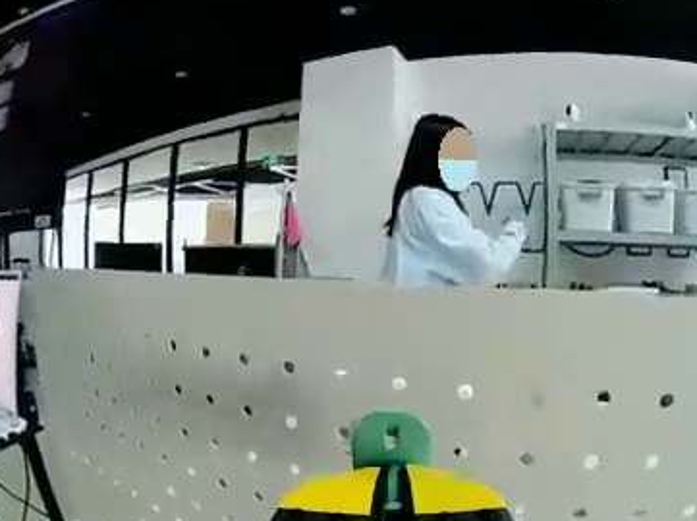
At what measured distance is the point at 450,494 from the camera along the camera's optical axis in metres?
0.084

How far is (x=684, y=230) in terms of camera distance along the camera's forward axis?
153.2 centimetres

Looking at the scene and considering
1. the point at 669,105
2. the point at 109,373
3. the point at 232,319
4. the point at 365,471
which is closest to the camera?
the point at 365,471

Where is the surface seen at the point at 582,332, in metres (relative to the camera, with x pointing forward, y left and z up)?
(0.123, -0.081, -0.025)

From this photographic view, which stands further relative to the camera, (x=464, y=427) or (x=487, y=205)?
(x=487, y=205)

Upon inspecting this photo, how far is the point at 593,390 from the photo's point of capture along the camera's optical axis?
0.121 metres

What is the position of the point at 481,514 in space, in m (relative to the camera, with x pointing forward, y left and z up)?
(0.074, -0.028, -0.056)

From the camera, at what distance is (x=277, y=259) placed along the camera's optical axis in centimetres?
279.3

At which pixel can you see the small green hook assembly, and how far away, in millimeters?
[390,437], 121 millimeters

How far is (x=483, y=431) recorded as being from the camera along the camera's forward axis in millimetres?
138

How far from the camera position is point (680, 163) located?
6.497 feet

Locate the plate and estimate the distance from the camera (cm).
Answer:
(555, 460), 12.6 cm

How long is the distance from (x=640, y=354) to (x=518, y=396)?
1.88 inches

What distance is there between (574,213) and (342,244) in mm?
1524

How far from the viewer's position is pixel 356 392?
6.30 inches

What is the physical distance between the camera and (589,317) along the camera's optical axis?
0.122 metres

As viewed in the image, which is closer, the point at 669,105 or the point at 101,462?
the point at 101,462

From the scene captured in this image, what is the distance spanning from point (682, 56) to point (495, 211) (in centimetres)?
186.9

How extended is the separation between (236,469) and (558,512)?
159 millimetres
